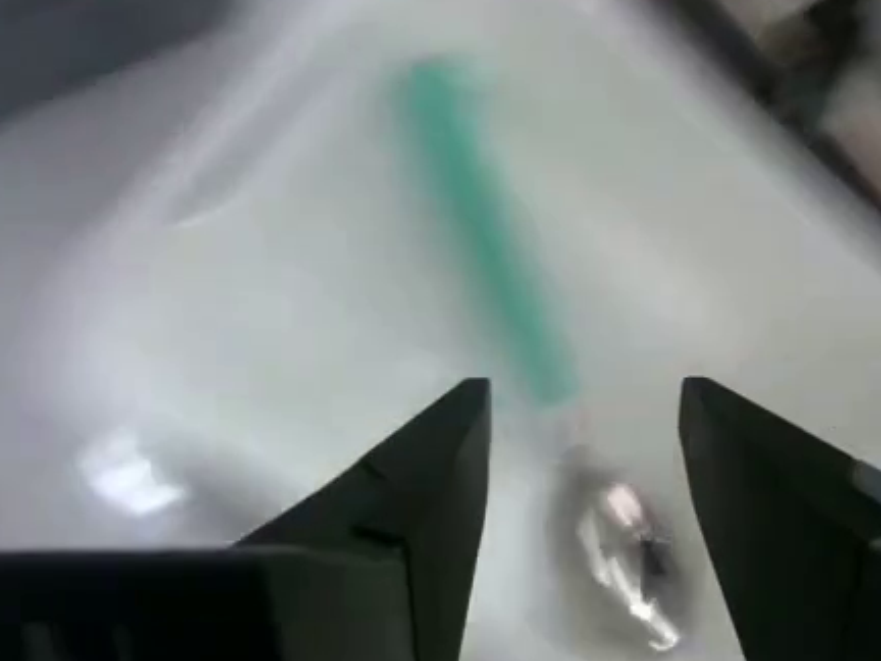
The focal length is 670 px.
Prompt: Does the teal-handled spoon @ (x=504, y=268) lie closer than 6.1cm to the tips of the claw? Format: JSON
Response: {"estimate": false}

